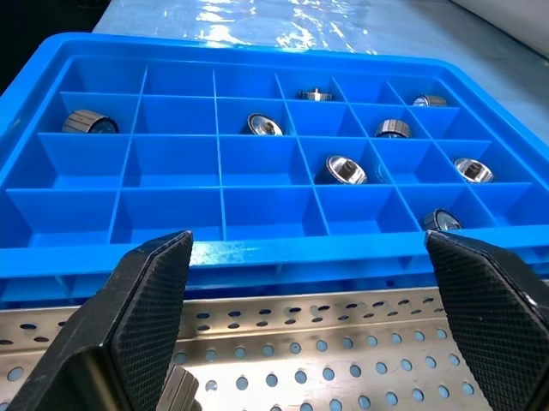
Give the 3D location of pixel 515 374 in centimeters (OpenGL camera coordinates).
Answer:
(4.7, -3.3, -6.5)

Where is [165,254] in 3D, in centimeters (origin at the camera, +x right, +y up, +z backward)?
(-2.5, -1.2, -8.0)

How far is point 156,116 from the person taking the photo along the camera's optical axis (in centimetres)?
24.8

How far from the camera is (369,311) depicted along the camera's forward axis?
17.9cm

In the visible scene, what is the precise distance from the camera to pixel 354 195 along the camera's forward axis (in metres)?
0.21

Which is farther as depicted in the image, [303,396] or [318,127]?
[318,127]

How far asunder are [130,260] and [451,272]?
0.08 metres

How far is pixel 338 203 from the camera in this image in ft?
0.71

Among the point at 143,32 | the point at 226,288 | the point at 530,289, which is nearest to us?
the point at 530,289

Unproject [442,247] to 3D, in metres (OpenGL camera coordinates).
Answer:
(0.047, -0.012, -0.093)

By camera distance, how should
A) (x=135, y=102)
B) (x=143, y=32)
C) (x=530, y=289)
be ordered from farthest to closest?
(x=143, y=32) → (x=135, y=102) → (x=530, y=289)

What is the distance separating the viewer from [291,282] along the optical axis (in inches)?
6.20

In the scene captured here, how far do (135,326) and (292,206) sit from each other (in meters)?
0.15

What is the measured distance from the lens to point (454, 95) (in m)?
0.31

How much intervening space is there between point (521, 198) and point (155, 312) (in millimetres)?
263

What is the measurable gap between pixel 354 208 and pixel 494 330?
0.501ft

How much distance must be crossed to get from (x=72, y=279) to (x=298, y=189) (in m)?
0.12

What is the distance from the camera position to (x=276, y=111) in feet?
0.87

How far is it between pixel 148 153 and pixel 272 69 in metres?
0.14

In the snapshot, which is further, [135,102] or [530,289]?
[135,102]

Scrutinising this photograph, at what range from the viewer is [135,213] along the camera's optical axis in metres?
0.19

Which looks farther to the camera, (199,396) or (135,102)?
(135,102)

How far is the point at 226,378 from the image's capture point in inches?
6.49
